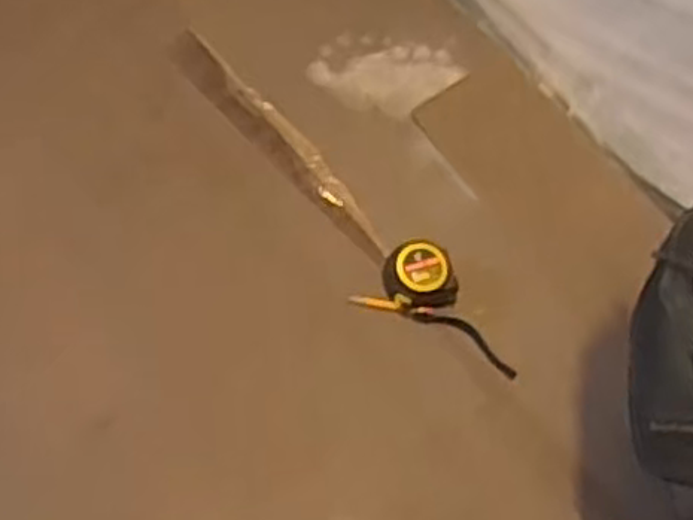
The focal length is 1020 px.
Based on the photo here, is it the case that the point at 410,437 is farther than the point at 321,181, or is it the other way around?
the point at 321,181

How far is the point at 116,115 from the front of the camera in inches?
42.85

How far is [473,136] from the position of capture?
1087 millimetres

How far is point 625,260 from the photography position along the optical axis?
1.029 metres

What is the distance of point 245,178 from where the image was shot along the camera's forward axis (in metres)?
1.065

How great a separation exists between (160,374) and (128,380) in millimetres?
30

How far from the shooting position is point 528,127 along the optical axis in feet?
3.550

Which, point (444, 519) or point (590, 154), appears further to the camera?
point (590, 154)

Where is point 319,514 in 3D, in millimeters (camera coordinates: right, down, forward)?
(-24, 229, 919)

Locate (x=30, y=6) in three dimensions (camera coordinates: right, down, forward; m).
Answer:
(-0.355, -0.285, 1.132)

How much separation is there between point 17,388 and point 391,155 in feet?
1.454

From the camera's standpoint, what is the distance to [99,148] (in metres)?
1.070

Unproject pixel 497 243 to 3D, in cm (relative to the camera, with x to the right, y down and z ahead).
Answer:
(15.3, -1.7, 105.4)

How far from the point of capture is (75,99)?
3.578 feet

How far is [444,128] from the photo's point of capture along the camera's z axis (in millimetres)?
1087

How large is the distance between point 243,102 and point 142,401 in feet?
1.126

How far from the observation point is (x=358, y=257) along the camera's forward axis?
3.392 ft

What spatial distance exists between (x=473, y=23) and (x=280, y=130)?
10.39 inches

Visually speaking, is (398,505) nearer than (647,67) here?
Yes

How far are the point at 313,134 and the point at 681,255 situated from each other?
448 millimetres

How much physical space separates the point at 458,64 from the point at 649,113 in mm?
207
